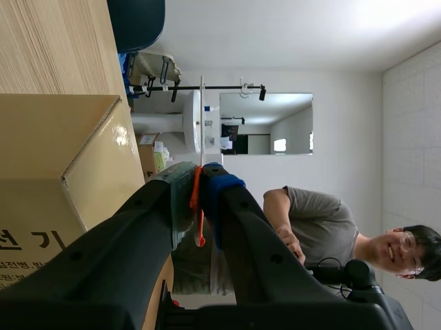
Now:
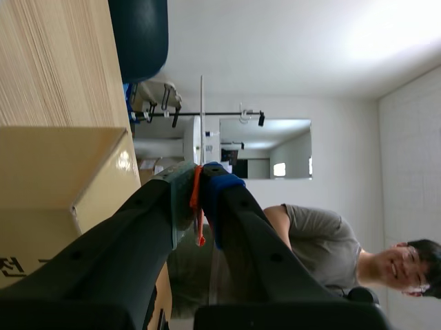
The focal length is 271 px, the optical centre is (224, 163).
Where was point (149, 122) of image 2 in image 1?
[147, 96]
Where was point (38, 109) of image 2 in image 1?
[27, 77]
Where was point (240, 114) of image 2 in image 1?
[241, 88]
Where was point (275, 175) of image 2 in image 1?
[275, 151]
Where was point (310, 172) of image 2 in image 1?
[311, 148]
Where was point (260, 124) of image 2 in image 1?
[261, 99]
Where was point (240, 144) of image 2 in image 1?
[240, 119]
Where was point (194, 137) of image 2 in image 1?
[194, 112]
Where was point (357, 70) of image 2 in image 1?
[362, 41]
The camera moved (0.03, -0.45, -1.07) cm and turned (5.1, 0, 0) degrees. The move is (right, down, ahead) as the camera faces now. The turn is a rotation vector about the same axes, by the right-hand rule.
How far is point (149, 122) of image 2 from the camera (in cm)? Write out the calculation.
In image 1: (147, 96)
Lens distortion: small
Without the rotation = (147, 96) rotated by (-5.1, 0, 0) degrees = (148, 121)
Disparity in x = 148 - 149 = -1 px, too small to triangulate
Estimated depth ~ 253.7 cm
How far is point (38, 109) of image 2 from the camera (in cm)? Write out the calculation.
In image 1: (27, 77)
Lens distortion: small
Without the rotation = (27, 77) rotated by (-5.1, 0, 0) degrees = (32, 103)
Disparity in x = 32 - 38 = -6 px, too small to triangulate
Estimated depth ~ 27.4 cm
